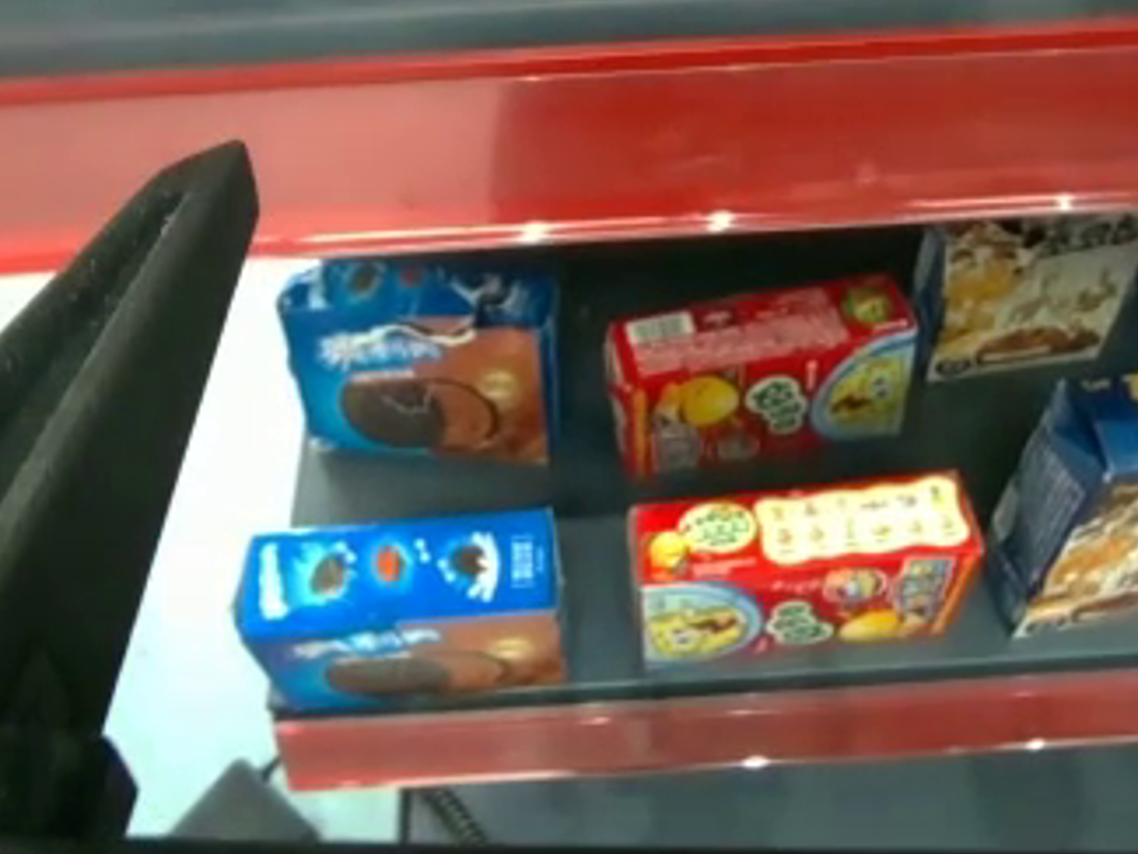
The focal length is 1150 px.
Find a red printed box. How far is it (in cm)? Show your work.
Position in the image: (758, 372)
Opposite edges: (614, 404), (910, 347)
Apparent size = √((910 - 614)² + (404 - 347)²) = 301 px
Actual size ≈ 15.0 cm
Depth = focal length · actual size / apparent size = 1150 · 15.0 / 301 = 57.3 cm
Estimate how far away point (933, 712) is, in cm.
54.4
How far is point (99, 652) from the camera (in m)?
0.09
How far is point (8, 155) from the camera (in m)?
0.23
